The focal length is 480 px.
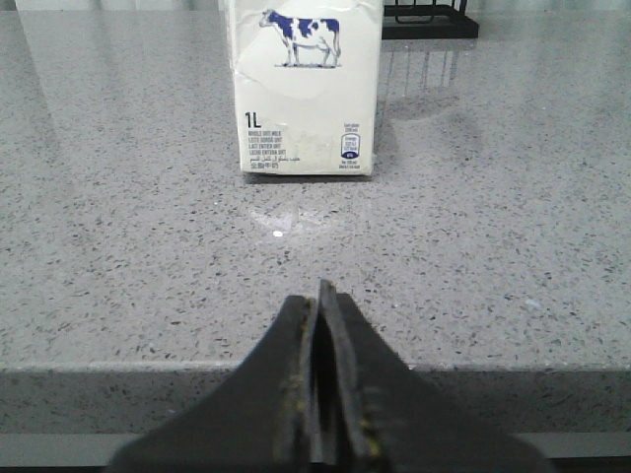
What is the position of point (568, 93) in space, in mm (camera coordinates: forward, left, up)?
(403, -208, 100)

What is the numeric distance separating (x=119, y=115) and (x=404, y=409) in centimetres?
34.8

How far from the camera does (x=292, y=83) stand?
24.6 centimetres

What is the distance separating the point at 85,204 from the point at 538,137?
0.28 m

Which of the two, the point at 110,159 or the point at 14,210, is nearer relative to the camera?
the point at 14,210

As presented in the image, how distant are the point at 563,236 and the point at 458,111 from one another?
6.44 inches

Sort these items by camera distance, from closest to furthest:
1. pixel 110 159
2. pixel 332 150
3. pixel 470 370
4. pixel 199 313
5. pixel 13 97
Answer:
1. pixel 470 370
2. pixel 199 313
3. pixel 332 150
4. pixel 110 159
5. pixel 13 97

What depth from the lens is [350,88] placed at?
24.8cm

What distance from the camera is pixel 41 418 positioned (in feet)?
0.58

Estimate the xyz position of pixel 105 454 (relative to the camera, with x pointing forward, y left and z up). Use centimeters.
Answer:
(18.5, 8.0, -9.1)

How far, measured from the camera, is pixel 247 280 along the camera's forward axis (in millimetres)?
205

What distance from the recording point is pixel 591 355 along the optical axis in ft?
0.56

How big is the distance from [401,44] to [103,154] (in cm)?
36.2

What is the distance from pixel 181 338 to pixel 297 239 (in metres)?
0.07

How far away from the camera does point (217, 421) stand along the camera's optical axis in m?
0.06

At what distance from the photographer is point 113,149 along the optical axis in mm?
314

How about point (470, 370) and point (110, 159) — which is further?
point (110, 159)

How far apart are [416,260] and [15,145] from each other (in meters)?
0.27

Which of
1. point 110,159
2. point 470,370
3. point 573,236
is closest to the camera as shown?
point 470,370

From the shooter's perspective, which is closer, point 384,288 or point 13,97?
point 384,288

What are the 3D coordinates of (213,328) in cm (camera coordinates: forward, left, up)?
(18.2, 3.9, -4.3)

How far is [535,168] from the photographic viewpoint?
0.29 metres

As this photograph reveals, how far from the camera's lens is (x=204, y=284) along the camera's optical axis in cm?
20.3
